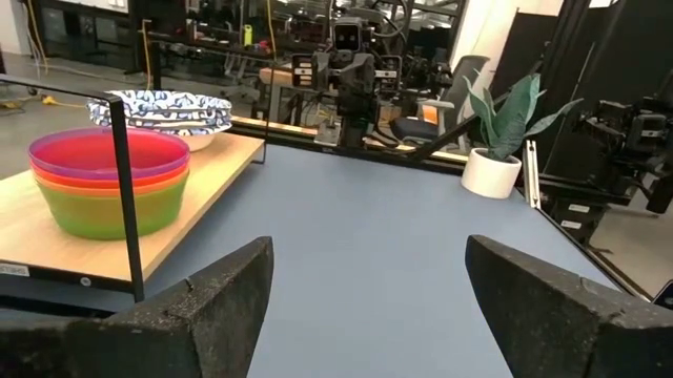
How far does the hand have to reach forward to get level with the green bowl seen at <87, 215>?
I'd say 0.161 m.
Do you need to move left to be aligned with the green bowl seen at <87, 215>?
Yes.
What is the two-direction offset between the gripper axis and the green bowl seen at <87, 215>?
Go 0.221 m to the left and 0.058 m down.
